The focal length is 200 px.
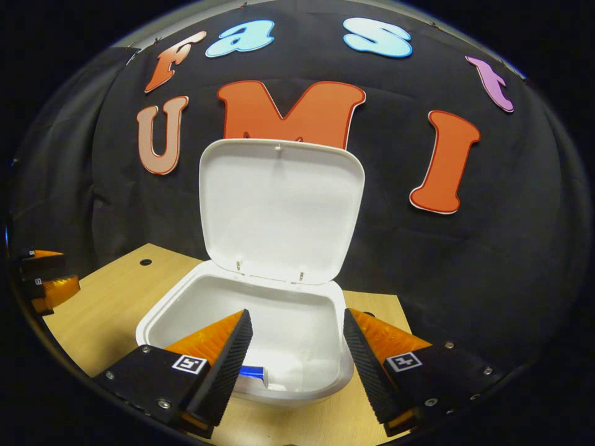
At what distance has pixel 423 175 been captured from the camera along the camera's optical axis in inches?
15.33

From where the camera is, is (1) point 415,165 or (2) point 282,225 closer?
(2) point 282,225

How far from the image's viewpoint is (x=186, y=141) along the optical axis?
453mm

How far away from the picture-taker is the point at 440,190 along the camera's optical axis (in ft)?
1.284

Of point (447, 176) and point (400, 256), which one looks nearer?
point (447, 176)

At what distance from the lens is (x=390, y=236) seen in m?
0.491

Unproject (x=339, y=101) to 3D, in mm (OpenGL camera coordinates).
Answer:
(92, 294, -343)

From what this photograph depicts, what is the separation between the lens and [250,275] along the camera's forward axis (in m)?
0.258

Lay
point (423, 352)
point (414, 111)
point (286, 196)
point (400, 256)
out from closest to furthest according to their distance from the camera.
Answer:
point (423, 352) < point (286, 196) < point (414, 111) < point (400, 256)

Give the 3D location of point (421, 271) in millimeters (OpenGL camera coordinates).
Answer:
(394, -169, -521)

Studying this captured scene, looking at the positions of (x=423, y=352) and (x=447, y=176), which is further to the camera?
(x=447, y=176)

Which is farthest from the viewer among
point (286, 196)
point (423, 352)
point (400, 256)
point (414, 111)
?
point (400, 256)

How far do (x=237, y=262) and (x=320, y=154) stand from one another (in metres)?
0.188

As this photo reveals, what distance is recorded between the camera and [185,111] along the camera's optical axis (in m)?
0.407

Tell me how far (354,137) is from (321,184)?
260 mm

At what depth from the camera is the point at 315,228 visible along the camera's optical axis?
228 millimetres

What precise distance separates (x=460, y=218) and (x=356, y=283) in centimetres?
39.8

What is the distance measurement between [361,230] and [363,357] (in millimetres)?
440

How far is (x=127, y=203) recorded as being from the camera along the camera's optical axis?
60.1cm

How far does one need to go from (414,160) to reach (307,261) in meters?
0.361

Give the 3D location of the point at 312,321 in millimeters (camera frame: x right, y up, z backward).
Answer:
(23, -168, -263)

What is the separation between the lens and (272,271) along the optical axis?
258mm

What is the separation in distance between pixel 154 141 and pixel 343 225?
64.9cm
